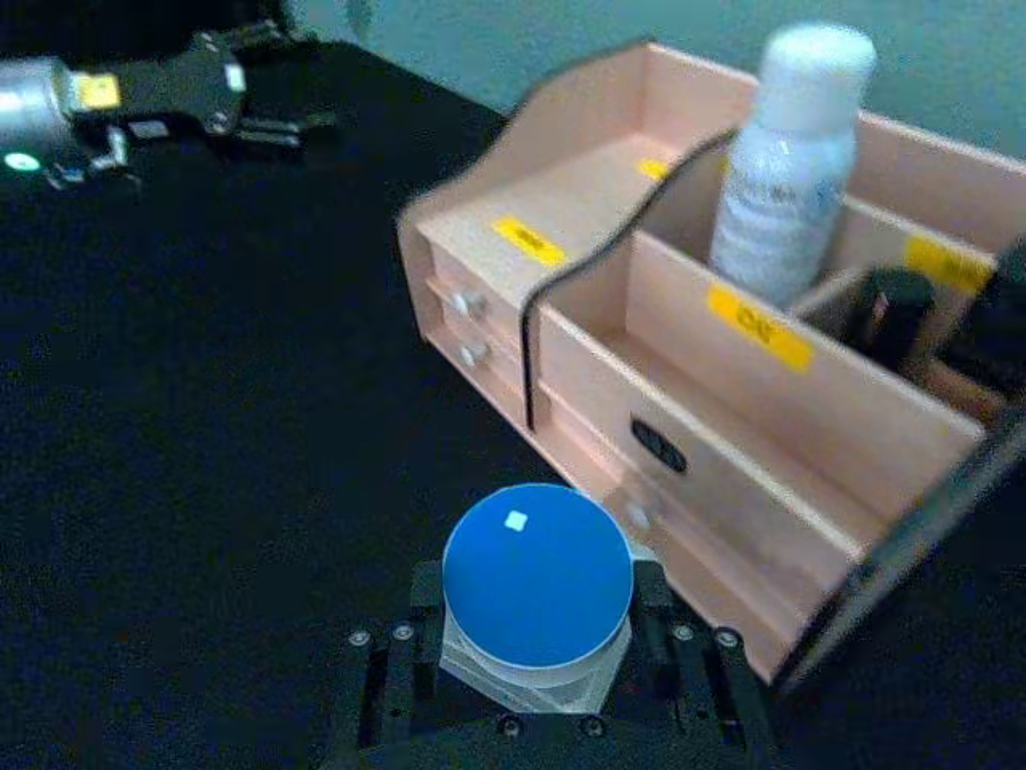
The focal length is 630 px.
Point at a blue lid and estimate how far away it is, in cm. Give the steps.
Pixel: (536, 568)
Edges: (444, 575), (632, 575)
Size in the image = 632 - 444 = 188 px
Actual size ≈ 4.5 cm
Distance = focal length × actual size / size in the image = 630 × 4.5 / 188 = 15.1 cm
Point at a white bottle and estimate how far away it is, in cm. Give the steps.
Pixel: (792, 156)
Edges: (736, 142), (847, 178)
Size in the image = √((847 - 736)² + (178 - 142)²) = 117 px
Actual size ≈ 4.2 cm
Distance = focal length × actual size / size in the image = 630 × 4.2 / 117 = 22.6 cm
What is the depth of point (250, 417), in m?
0.370
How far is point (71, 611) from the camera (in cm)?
29.1
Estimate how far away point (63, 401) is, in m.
0.389
